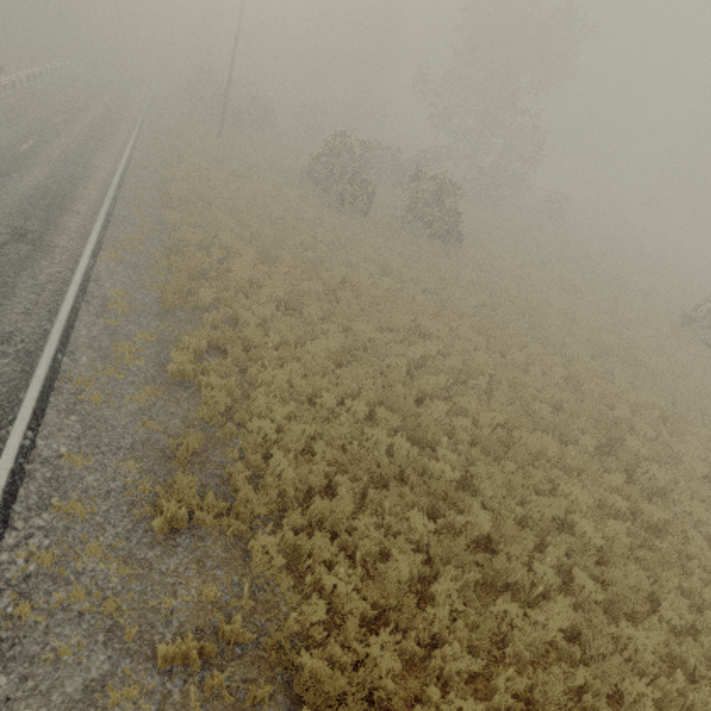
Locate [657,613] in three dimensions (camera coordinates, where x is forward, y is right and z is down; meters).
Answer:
(8.82, 4.82, 4.14)

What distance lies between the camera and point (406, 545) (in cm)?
834

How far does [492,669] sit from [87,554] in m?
5.54

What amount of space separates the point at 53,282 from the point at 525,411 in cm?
1183

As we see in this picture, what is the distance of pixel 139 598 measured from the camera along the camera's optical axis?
6538 millimetres

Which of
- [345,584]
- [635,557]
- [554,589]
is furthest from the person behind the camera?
[635,557]

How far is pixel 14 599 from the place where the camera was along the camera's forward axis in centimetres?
607

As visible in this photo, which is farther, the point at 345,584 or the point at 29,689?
the point at 345,584

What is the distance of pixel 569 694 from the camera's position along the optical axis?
656cm

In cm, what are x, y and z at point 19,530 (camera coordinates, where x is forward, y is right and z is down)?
(684, -436, 227)

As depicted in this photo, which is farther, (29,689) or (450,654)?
(450,654)

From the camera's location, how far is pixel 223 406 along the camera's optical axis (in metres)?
9.61

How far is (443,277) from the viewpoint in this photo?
2198 cm

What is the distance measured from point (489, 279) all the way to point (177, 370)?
617 inches

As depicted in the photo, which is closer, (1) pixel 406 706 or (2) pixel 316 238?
(1) pixel 406 706

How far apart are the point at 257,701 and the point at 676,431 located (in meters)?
13.2

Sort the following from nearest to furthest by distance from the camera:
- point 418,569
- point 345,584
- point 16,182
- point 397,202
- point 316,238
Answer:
1. point 345,584
2. point 418,569
3. point 16,182
4. point 316,238
5. point 397,202

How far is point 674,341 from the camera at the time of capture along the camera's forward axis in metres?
21.6

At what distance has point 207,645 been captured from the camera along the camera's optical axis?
6.02 m
